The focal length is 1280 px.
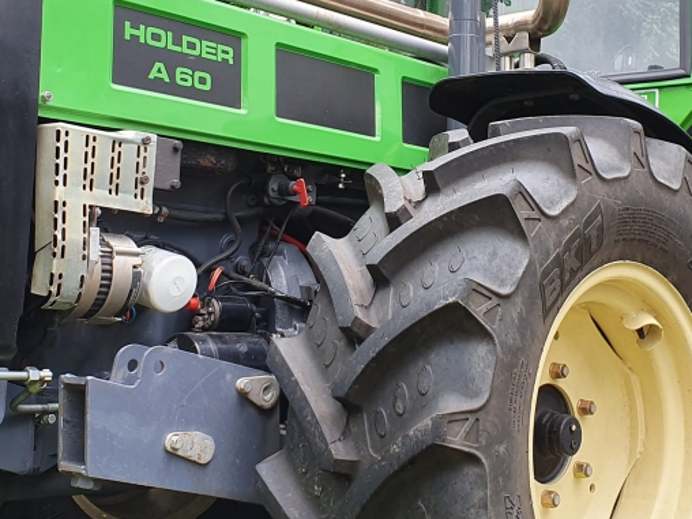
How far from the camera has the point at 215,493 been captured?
2675 mm

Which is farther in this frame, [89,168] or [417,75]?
[417,75]

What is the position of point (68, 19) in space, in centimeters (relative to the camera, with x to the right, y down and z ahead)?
(-57, -49, 262)

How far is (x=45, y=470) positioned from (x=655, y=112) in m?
1.69

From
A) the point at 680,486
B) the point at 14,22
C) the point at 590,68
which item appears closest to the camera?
the point at 14,22

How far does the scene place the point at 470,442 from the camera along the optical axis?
93.6 inches

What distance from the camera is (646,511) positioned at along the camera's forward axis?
121 inches

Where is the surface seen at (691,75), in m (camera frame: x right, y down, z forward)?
(0.99, -0.53, 3.62)

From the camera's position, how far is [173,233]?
293 cm

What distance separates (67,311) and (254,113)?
25.9 inches

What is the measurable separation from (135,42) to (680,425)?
62.4 inches

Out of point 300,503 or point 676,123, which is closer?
point 300,503

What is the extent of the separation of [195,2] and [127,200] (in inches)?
20.7

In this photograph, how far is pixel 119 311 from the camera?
2.67 meters

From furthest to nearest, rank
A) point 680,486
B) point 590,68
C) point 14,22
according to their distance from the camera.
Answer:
point 590,68
point 680,486
point 14,22

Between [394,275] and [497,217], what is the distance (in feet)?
0.79

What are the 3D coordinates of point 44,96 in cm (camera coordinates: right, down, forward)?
(-60, -33, 257)

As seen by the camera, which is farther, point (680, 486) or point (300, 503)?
point (680, 486)

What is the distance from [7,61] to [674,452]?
180 centimetres

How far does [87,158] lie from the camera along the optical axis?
8.53 feet

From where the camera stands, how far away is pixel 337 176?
3286mm

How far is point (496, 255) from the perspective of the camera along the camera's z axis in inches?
99.0

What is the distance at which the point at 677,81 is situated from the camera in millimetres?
3640
